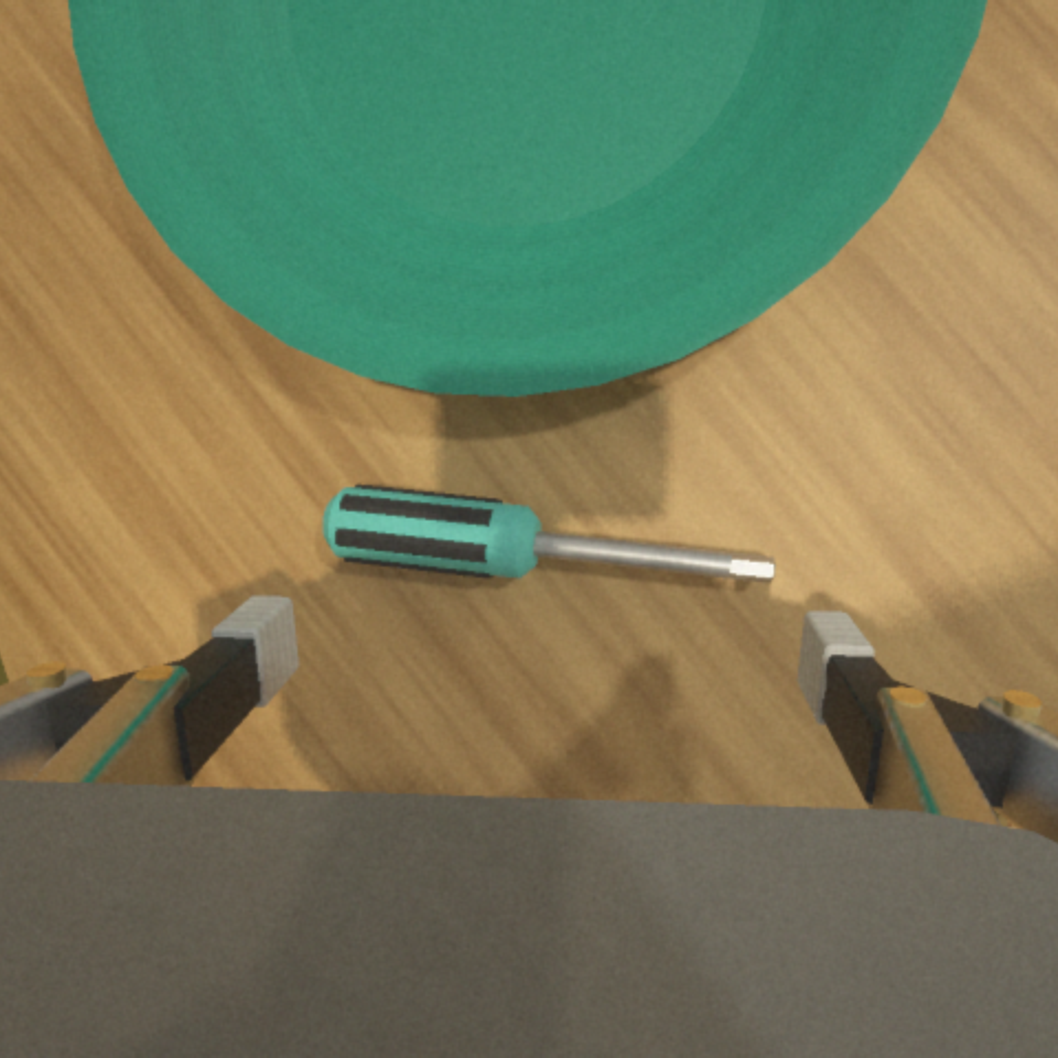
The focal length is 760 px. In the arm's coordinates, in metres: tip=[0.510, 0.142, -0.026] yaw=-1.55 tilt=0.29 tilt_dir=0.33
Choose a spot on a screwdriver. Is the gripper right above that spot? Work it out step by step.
Screwdriver: pixel (494, 538)
Spot straight below the gripper: (583, 604)
Error right in the picture ≈ -0.020 m
Error up in the picture ≈ 0.017 m
Picture right, in the arm's axes = (cos(yaw), sin(yaw)) = (cos(-1.55), sin(-1.55)) = (0.021, -1.000)
Picture up, in the arm's axes = (-sin(yaw), cos(yaw)) = (1.000, 0.021)
Move = error right × picture right + error up × picture up = -0.020 × (0.021, -1.000) + 0.017 × (1.000, 0.021) = (0.017, 0.020) m
New position = tip + move = (0.510, 0.142) + (0.017, 0.020) = (0.527, 0.162) m
Distance to move = √(0.017² + 0.020²) = 0.026 m
Lined up (within 0.02 m)? 0.026 ≥ 0.02, so no
